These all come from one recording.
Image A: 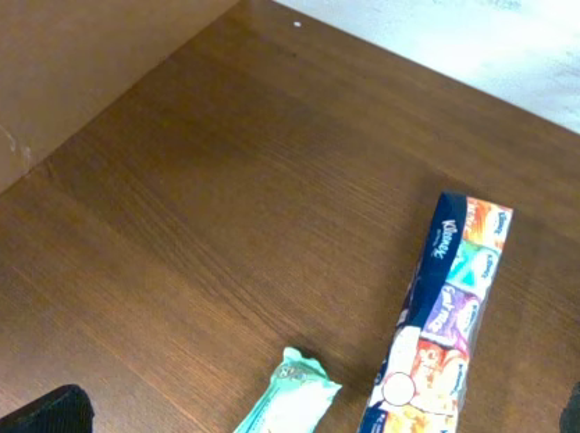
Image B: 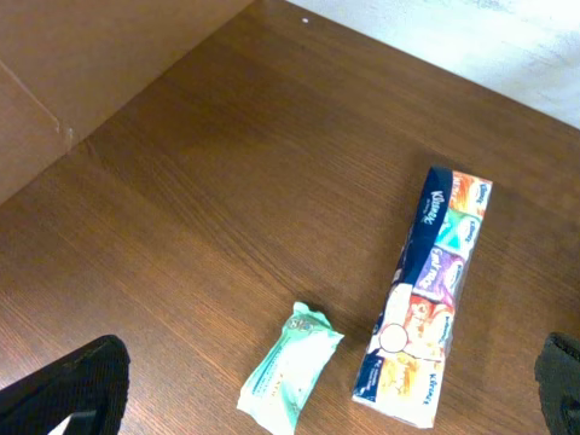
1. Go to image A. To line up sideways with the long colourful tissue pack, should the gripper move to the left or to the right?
right
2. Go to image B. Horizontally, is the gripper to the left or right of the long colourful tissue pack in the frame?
left
